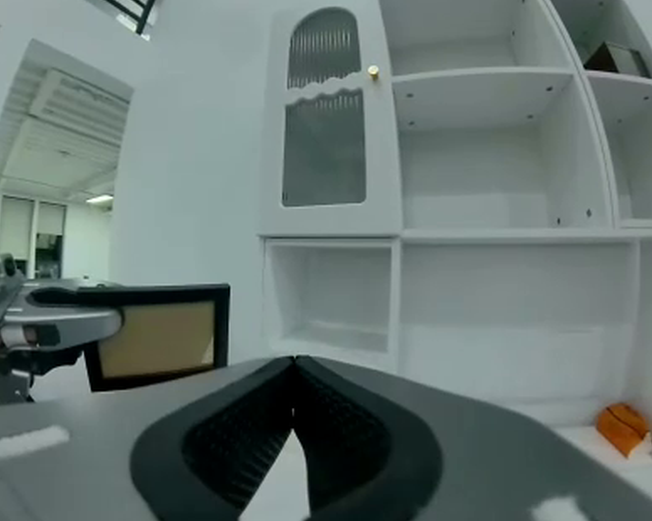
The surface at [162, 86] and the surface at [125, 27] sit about 70.5 cm from each other.
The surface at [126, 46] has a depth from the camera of 106.3 cm.
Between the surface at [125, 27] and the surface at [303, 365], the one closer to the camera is the surface at [303, 365].
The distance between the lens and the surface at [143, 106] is 117.2 cm.
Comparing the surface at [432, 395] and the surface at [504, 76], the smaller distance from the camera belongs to the surface at [432, 395].
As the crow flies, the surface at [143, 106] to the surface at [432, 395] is 187.3 cm.
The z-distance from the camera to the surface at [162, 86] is 110.3 cm.
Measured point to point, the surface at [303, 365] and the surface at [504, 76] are 61.8 cm apart.
